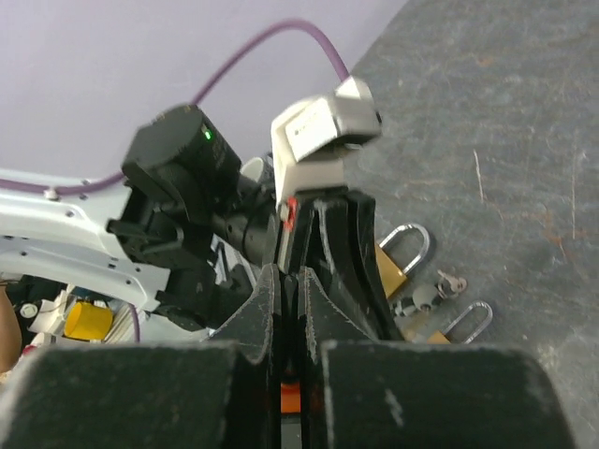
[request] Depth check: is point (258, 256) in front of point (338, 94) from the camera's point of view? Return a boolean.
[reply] false
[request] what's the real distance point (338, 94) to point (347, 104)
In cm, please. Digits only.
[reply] 0.7
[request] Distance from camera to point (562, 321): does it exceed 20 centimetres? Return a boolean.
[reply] true
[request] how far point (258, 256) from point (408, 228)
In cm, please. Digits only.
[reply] 22.9
